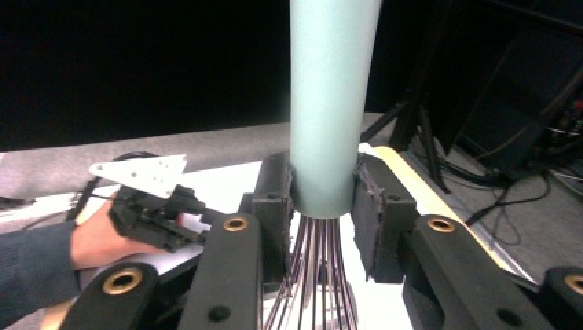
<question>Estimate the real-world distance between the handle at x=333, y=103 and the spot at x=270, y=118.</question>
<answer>1.333 metres.</answer>
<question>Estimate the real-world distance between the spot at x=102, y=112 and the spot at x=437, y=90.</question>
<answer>1.445 metres.</answer>
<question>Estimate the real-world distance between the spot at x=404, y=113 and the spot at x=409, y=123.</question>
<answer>0.052 metres.</answer>
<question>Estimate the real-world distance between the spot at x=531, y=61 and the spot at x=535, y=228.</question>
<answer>0.704 metres.</answer>
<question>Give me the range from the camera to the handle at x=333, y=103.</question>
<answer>0.087 metres.</answer>
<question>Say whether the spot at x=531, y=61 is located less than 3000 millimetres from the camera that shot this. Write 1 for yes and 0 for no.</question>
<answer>1</answer>
